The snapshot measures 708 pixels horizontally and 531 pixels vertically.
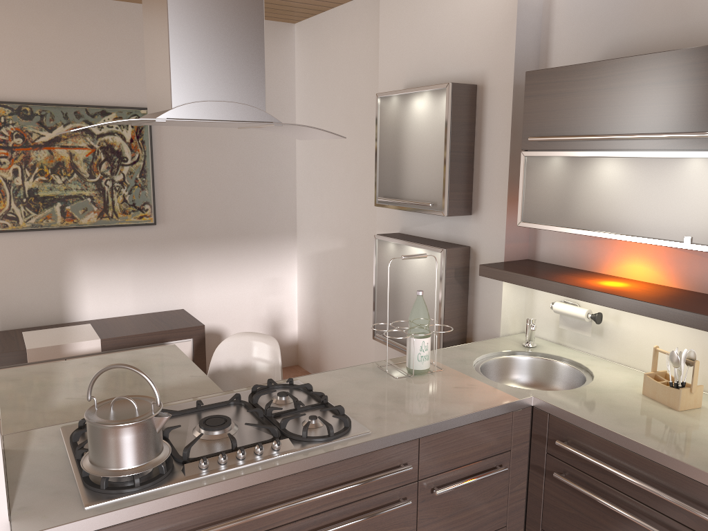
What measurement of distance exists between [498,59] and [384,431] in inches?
68.0

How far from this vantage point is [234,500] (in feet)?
5.20

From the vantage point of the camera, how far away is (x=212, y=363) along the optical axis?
3.08 meters

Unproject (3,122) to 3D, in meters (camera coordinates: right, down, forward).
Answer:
(-2.14, -0.87, 3.75)

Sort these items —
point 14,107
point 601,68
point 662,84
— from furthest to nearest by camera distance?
point 14,107
point 601,68
point 662,84

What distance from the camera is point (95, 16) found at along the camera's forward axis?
3935mm

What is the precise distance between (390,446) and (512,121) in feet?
5.06

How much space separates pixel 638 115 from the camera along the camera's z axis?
1.97 metres

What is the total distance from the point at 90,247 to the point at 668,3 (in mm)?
3582

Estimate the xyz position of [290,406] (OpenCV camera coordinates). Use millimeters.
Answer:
(-207, 462, 2005)

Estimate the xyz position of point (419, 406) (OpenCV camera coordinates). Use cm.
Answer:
(22, 47, 204)

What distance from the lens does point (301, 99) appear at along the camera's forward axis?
4655 mm

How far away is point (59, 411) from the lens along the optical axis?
2332 millimetres

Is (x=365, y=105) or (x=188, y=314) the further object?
(x=188, y=314)

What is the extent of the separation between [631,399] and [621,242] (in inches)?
25.1

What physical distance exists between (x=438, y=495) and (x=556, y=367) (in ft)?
2.87

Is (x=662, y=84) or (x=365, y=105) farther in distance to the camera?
(x=365, y=105)

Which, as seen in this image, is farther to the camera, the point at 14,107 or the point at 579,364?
the point at 14,107

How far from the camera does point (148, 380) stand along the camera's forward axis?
5.05 feet

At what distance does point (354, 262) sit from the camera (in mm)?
4188

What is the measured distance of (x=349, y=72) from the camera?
4.03 m

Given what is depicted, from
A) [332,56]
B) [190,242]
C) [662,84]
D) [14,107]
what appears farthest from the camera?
[190,242]

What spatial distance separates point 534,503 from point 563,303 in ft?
2.76
